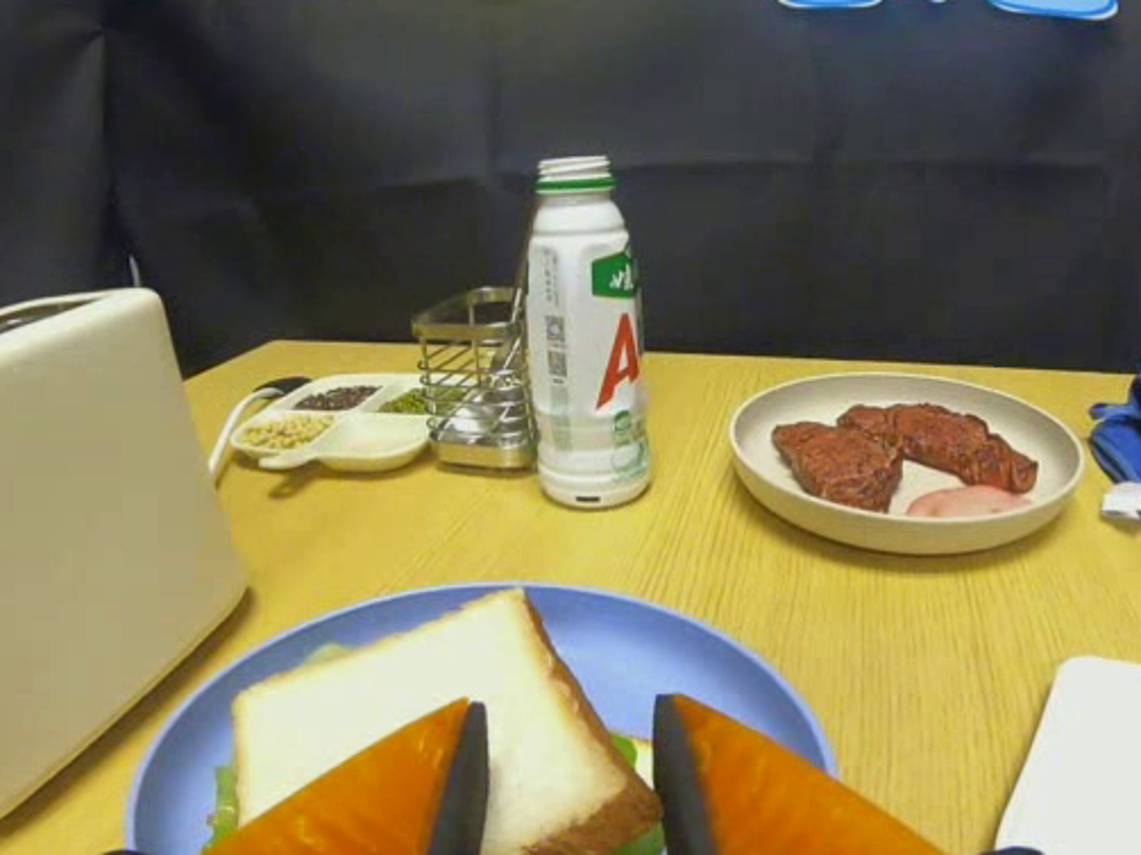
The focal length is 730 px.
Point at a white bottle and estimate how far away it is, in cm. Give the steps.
Location: (586, 341)
Edges: (524, 338), (639, 331)
Apparent span = √((639 − 524)² + (338 − 331)²) = 115 px
Physical span ≈ 6.1 cm
Depth = focal length × physical span / apparent span = 730 × 6.1 / 115 = 38.7 cm
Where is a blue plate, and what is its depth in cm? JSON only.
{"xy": [695, 658], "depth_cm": 24.4}
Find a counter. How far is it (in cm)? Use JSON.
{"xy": [922, 636], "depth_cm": 27.6}
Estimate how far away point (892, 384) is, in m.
0.490
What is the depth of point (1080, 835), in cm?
14.3
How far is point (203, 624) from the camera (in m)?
0.279
